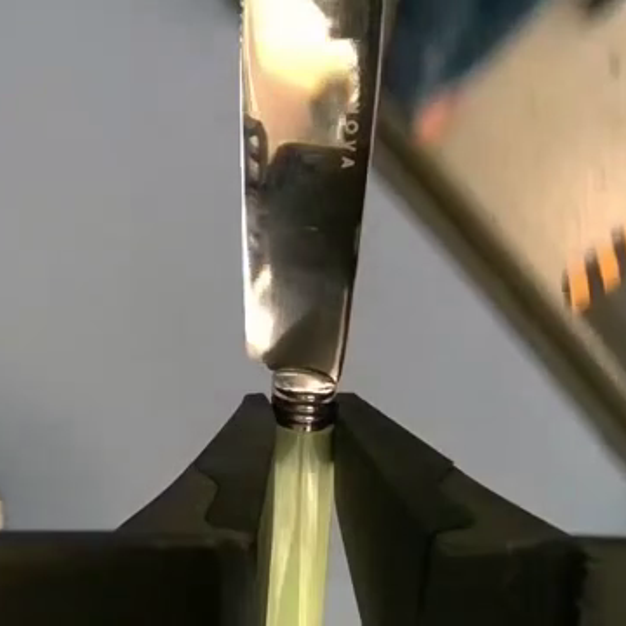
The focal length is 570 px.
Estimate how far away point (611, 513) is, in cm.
21.4
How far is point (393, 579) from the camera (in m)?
0.070
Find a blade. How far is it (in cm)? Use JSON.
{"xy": [308, 37], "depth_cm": 7.6}
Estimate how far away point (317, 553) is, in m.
0.104
